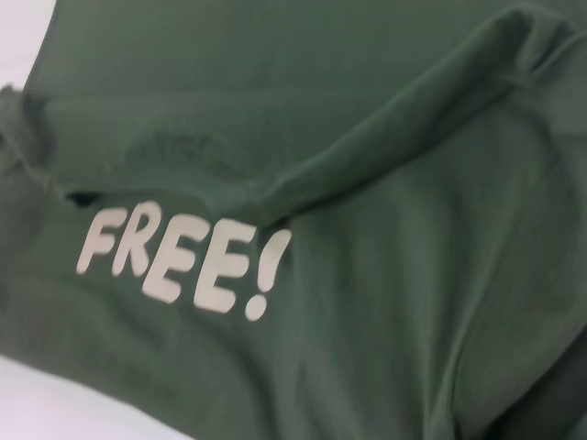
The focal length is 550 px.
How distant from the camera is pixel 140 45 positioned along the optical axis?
45.1 centimetres

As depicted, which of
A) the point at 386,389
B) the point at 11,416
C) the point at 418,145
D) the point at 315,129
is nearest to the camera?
the point at 386,389

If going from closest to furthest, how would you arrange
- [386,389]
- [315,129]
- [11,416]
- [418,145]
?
[386,389] → [418,145] → [315,129] → [11,416]

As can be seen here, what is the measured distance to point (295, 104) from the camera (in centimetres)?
32.7

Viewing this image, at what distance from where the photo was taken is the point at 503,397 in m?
0.215

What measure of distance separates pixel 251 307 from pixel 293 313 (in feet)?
0.096

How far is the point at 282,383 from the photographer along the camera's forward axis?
0.866 ft

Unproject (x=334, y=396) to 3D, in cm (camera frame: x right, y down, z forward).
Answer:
(1.5, 7.6, 24.3)

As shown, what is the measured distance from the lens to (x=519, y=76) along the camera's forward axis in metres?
0.259

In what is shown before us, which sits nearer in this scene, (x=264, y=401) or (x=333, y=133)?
(x=264, y=401)

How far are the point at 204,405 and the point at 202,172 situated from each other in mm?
142

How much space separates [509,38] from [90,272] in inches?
11.29

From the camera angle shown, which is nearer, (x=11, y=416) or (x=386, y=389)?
(x=386, y=389)

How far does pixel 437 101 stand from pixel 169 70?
8.89 inches

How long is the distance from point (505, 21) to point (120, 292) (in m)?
0.266

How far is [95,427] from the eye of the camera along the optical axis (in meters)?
0.323

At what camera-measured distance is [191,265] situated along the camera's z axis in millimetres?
327

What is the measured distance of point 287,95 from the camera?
33.3 centimetres

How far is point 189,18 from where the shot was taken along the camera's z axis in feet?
1.409

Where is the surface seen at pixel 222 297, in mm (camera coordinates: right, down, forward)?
(-42, 42, 305)

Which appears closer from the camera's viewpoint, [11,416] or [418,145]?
[418,145]

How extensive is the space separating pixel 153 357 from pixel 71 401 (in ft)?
0.238

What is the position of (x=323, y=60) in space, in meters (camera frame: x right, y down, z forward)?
(0.015, -0.097, 0.332)
